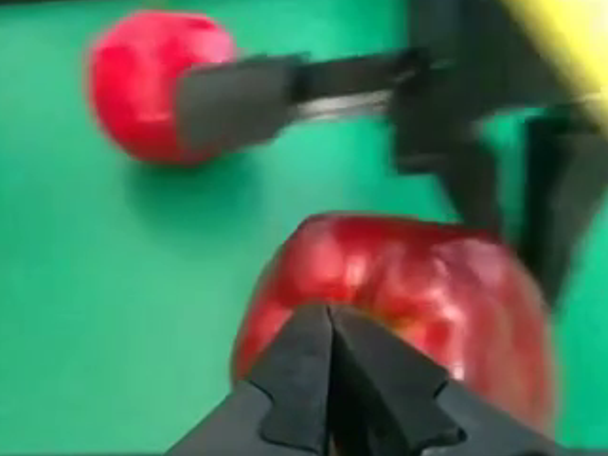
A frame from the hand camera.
(1) Pixel (35, 258) is how far from pixel (339, 335)? Report lengths in m. Number only.
Solution: 0.20
(2) Could you estimate how far pixel (339, 335) is from the camera? Report lengths in m. Number only.
Solution: 0.09
(3) Give me the range from the camera to pixel (211, 175). Report lengths in m. Number only.
Solution: 0.28
(4) How far is pixel (472, 93) from me, looking through this camera? Report lengths in m. Number only.
Solution: 0.15
(5) Measure pixel (385, 69) to pixel (143, 360), straight line. Report lengths in m. Number only.
Solution: 0.13
(6) Depth reading at pixel (143, 360)? Report lengths in m. Number only.
Solution: 0.21
(7) Which is nearer in depth, pixel (35, 258) or pixel (385, 69)?
Solution: pixel (385, 69)
